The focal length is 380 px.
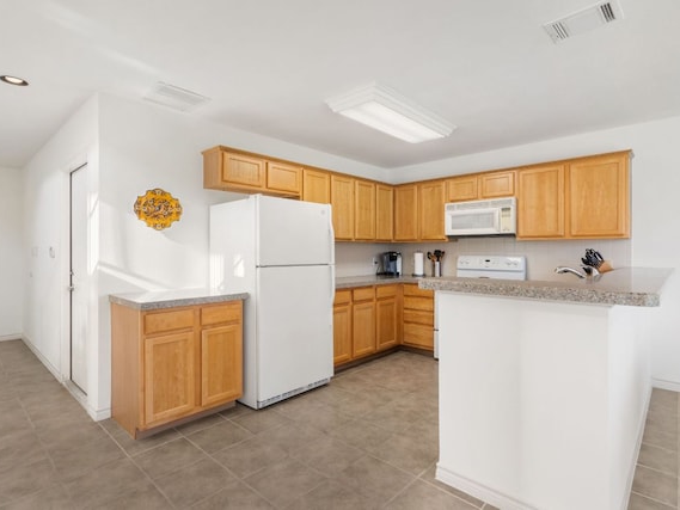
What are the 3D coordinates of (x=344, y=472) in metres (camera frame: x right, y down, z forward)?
(0.03, 1.27, 2.21)

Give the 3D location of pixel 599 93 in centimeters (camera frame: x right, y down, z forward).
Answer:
(206, -128, 308)

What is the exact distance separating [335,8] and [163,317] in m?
2.19

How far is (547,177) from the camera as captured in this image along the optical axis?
4.09 m

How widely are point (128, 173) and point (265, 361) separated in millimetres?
1886

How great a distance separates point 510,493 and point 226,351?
212 cm

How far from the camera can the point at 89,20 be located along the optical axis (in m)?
2.00

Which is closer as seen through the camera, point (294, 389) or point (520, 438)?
point (520, 438)

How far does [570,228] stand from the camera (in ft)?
13.0

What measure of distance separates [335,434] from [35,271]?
4673 millimetres

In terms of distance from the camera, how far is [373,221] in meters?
5.04

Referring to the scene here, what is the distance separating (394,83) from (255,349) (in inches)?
92.6

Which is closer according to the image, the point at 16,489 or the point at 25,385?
the point at 16,489

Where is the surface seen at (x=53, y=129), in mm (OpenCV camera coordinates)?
(-2947, -1288, 3788)

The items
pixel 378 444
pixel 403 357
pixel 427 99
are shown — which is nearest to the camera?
pixel 378 444

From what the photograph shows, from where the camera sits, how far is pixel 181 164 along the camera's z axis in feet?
10.9

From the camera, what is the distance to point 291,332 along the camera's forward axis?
3.32 meters

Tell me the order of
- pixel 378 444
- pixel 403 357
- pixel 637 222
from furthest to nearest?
1. pixel 403 357
2. pixel 637 222
3. pixel 378 444

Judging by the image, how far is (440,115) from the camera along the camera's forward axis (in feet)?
11.5

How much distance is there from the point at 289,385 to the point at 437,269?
2767mm

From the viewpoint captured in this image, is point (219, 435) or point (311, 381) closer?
point (219, 435)

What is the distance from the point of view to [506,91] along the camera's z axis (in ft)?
9.89

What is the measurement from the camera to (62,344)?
3.65m
